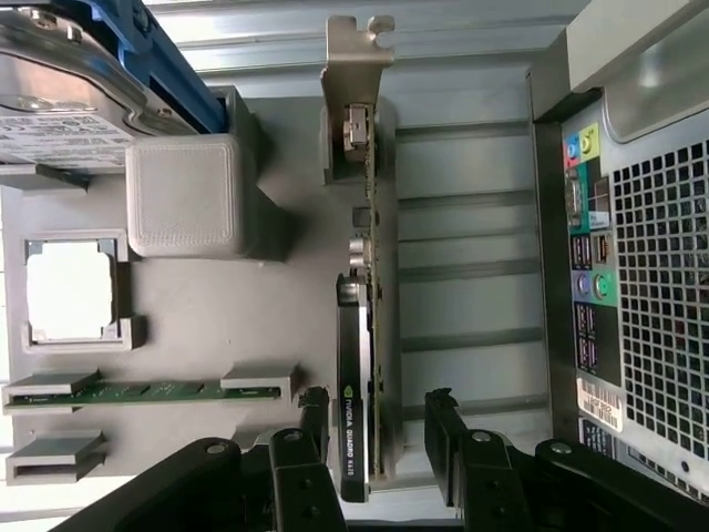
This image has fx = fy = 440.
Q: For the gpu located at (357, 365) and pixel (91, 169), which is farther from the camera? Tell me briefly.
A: It's pixel (91, 169).
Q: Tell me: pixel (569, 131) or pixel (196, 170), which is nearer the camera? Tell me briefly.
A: Pixel (196, 170) is closer to the camera.
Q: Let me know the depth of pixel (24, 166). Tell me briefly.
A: It's about 201 mm away.
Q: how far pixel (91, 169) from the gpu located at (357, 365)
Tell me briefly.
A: approx 169 mm
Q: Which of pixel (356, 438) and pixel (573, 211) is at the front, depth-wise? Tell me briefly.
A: Pixel (356, 438) sits closer.
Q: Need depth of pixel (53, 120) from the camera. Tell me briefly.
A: I'd say 145 mm.
